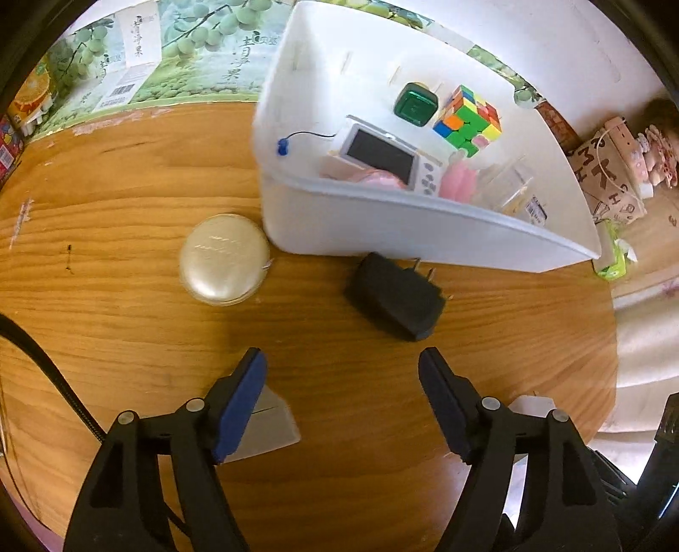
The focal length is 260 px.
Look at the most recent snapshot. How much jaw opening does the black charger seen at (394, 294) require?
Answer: Roughly 41 mm.
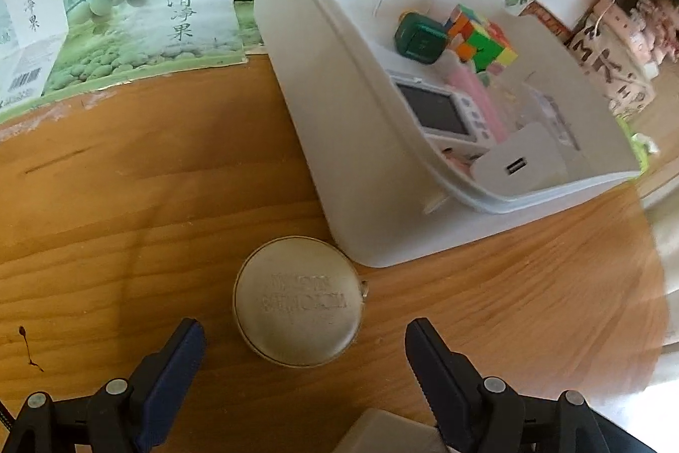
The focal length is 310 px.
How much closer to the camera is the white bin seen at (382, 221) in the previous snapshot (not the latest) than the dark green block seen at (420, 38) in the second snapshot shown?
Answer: 85 mm.
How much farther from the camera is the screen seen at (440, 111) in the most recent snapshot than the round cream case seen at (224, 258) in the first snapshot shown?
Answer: 31 mm.
